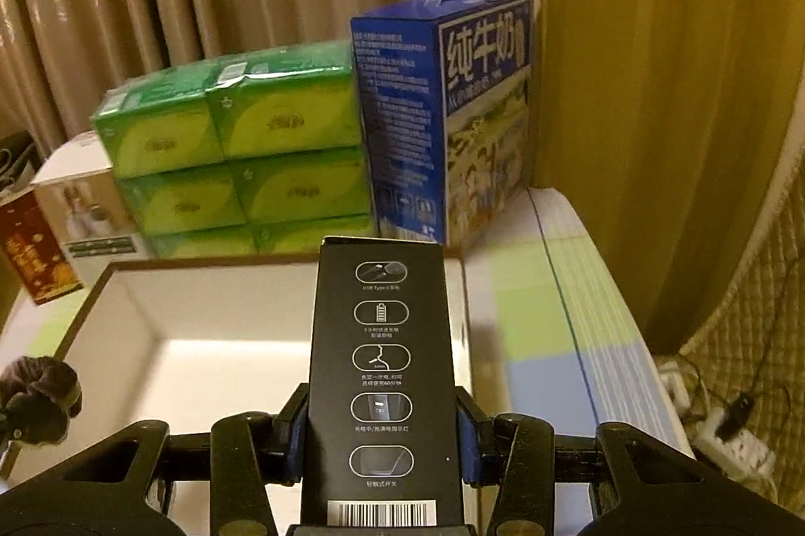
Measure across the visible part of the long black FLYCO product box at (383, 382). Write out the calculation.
Actual size ≈ 3.8 cm
Endpoints: (309, 380), (453, 385)
Apparent size = √((453 - 309)² + (385 - 380)²) = 144 px
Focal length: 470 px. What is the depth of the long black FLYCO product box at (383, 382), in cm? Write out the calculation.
Depth = focal length × actual size / apparent size = 470 × 3.8 / 144 = 12.4 cm
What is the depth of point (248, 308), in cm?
43.5
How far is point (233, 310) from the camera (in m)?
0.44
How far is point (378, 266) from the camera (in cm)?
14.6
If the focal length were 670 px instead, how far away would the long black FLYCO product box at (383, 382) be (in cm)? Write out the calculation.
Depth = focal length × actual size / apparent size = 670 × 3.8 / 144 = 17.7 cm
